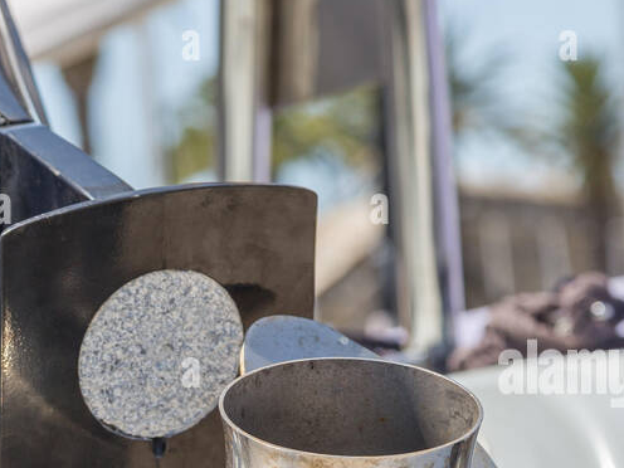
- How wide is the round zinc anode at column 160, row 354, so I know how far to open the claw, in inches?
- about 3.6 in
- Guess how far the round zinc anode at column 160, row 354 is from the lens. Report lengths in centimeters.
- about 136.1 cm
